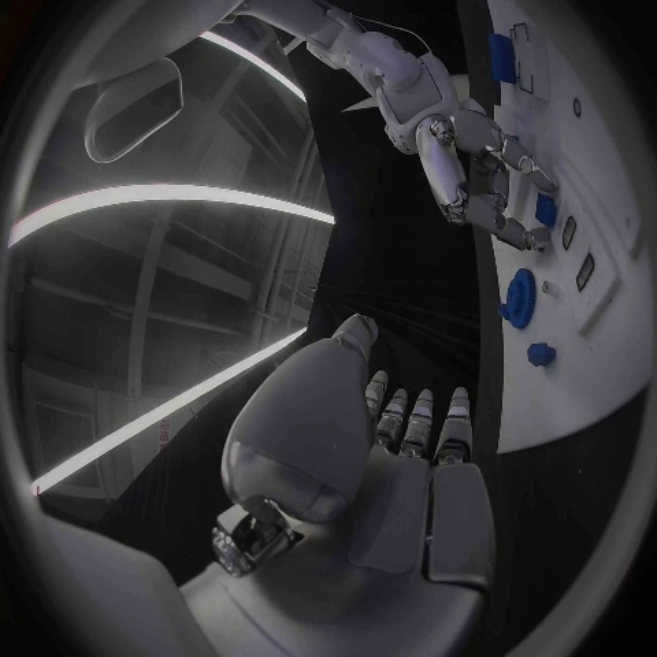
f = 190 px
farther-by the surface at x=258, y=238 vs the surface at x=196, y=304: 0.83 m.
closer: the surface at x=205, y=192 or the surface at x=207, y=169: The surface at x=205, y=192.
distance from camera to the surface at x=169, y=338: 1.73 m.
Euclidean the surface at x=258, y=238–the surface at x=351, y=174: 1.96 m.
